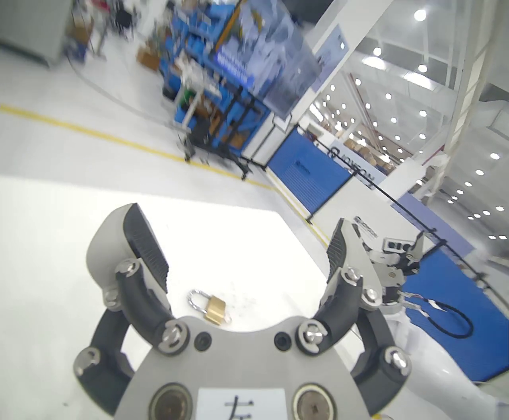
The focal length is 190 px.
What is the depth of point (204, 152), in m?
2.907
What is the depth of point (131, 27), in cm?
541.0
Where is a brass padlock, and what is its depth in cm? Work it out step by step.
Pixel: (214, 312)
Edges: (188, 294), (224, 316)
Apparent size = √((224 - 188)² + (316 - 294)²) = 42 px
True size ≈ 7.9 cm
Distance from the camera = focal length · true size / apparent size = 190 · 7.9 / 42 = 35.7 cm
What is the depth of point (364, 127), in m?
6.245
